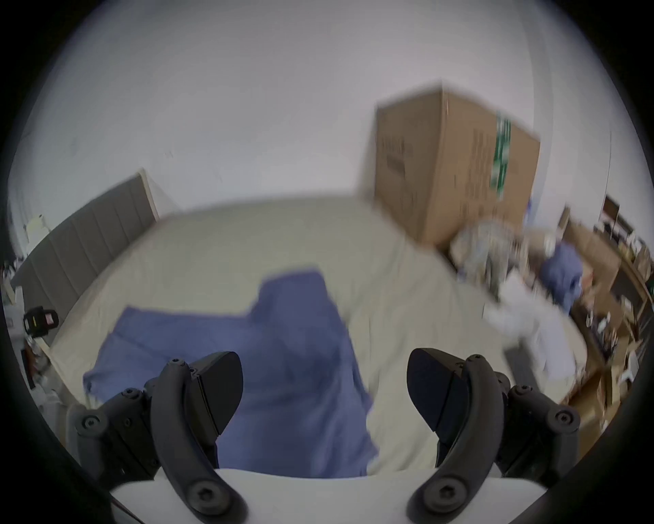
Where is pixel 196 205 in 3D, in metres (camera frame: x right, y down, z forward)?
(-0.829, -0.364, 1.015)

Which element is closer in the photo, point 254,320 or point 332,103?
point 254,320

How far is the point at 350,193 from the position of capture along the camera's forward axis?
1071 mm

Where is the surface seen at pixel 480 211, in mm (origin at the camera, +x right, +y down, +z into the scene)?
(529, -176, 519)

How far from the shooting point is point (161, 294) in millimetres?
436

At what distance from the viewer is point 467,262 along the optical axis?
18.54 inches

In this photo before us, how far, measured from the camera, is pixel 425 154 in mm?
459

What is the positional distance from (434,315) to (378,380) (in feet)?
0.70

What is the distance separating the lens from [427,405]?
6.2cm

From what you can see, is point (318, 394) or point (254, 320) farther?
point (254, 320)

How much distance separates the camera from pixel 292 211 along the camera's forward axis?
3.090 feet

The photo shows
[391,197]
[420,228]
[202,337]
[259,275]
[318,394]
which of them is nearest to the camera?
[318,394]

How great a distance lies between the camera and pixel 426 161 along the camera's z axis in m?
0.46

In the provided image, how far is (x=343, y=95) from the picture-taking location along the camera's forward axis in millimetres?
746

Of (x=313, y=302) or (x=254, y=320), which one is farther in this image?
(x=313, y=302)

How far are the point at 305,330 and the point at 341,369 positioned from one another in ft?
0.35

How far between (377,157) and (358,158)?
14.2cm

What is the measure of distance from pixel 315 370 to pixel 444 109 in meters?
0.68

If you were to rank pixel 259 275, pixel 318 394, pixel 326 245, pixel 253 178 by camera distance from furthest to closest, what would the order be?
pixel 253 178, pixel 326 245, pixel 259 275, pixel 318 394

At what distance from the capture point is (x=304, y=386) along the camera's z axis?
275mm

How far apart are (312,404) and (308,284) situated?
0.928 ft

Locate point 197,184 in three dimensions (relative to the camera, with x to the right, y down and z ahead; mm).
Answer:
(-786, -476, 942)

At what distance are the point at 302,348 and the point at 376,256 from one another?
38.8 centimetres
